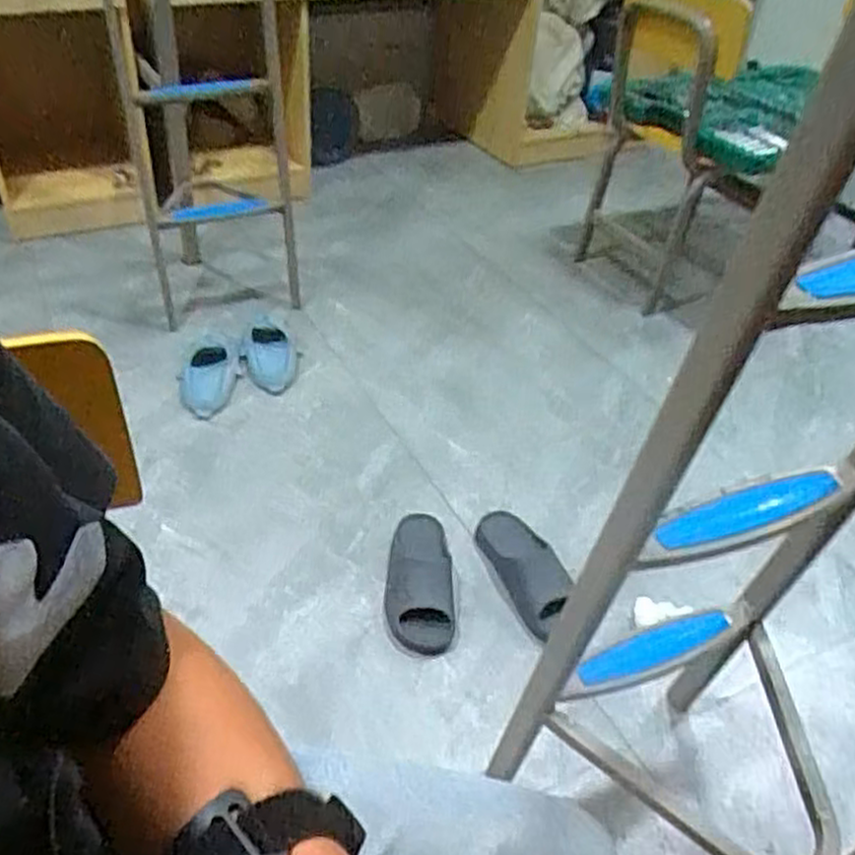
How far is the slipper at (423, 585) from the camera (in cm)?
126.7
